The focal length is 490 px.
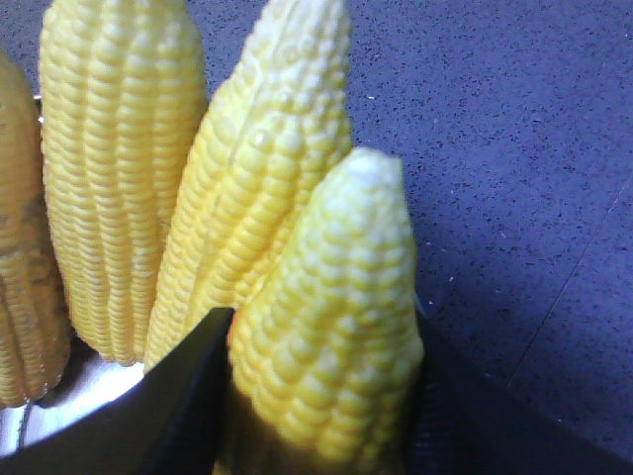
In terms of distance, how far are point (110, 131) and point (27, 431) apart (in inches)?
6.84

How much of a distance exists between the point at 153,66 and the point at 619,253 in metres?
0.263

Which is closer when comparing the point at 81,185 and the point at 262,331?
the point at 262,331

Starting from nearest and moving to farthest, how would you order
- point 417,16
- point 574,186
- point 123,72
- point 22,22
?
1. point 123,72
2. point 574,186
3. point 417,16
4. point 22,22

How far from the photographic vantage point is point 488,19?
1.119 ft

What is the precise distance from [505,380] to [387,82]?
199 millimetres

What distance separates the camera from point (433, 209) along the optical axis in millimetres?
293

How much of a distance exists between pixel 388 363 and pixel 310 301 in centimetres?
1.9

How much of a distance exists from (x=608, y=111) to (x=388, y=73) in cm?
13.9

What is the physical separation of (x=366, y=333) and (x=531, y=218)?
231 mm

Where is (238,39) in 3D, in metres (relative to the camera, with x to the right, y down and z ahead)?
(-0.055, -0.135, 0.361)

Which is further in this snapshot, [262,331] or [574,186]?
[574,186]

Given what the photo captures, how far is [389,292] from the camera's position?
8.4 centimetres

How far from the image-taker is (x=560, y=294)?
268 mm

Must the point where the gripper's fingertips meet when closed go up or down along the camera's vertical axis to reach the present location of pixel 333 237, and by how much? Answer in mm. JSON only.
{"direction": "up", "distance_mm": 28}

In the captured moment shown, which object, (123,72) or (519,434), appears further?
(123,72)

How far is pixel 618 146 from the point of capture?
295mm

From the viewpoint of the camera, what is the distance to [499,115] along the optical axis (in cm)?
31.2

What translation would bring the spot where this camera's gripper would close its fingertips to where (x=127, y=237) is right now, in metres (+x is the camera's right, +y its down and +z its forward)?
(-0.056, -0.025, 0.027)

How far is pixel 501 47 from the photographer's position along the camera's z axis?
0.331m

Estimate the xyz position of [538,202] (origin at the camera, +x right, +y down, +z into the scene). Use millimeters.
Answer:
(131, -12, 287)

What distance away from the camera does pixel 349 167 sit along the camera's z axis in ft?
0.280

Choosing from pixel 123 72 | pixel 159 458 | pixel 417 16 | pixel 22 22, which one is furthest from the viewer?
pixel 22 22

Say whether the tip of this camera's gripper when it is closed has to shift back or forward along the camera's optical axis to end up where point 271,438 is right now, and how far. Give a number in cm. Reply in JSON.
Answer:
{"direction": "back", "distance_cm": 2.6}

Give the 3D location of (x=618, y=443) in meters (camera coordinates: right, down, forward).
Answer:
(0.148, 0.107, 0.238)

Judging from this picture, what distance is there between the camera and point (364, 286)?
0.083 meters

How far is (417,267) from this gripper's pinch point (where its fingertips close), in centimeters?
16.6
